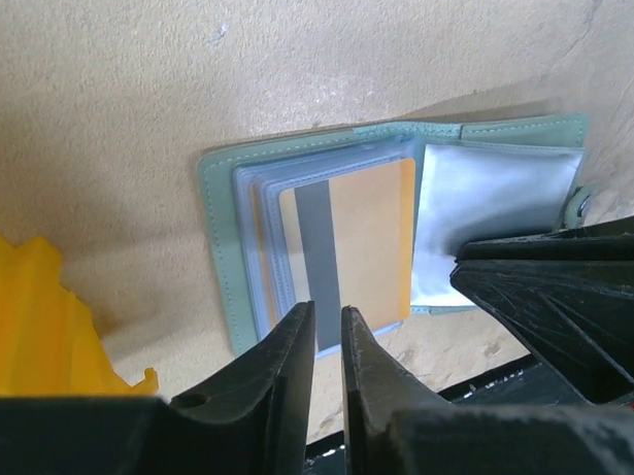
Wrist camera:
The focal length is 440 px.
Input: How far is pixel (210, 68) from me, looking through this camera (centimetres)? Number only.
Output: 13.9
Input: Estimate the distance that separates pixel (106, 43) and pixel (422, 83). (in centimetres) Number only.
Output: 10.6
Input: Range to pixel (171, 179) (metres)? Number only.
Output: 0.155
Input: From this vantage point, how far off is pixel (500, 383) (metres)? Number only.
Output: 0.316
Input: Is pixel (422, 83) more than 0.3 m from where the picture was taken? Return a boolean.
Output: False
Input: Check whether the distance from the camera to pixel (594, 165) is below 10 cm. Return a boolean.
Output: False
